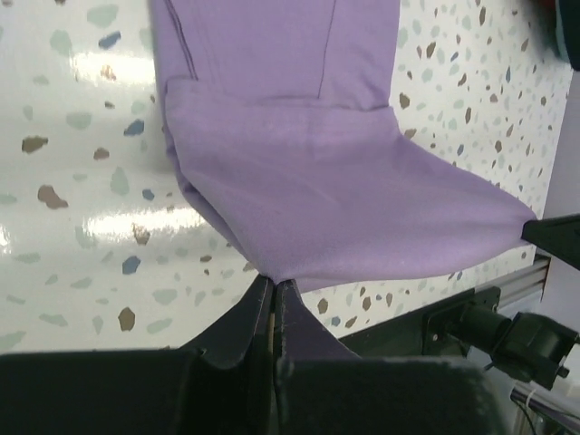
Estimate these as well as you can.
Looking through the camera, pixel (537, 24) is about 508 millimetres away.
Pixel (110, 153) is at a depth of 247 millimetres.
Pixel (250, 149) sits 282 millimetres from the camera.
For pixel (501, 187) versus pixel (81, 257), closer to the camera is pixel (81, 257).
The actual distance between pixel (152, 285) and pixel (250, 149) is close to 135 millimetres.
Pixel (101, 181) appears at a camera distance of 248 millimetres.
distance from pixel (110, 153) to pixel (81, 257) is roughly 78 millimetres
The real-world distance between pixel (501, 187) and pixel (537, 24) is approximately 238 millimetres.
